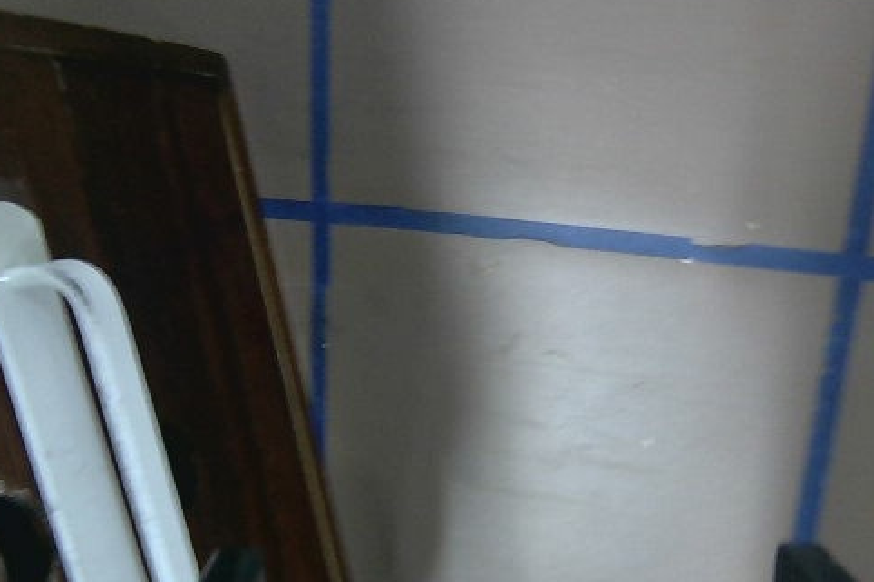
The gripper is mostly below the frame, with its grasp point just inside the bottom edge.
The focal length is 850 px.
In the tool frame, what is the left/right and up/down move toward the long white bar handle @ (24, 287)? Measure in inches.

left by 5.9 inches, then up by 1.5 inches

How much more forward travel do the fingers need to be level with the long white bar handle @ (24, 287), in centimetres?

11.5 centimetres

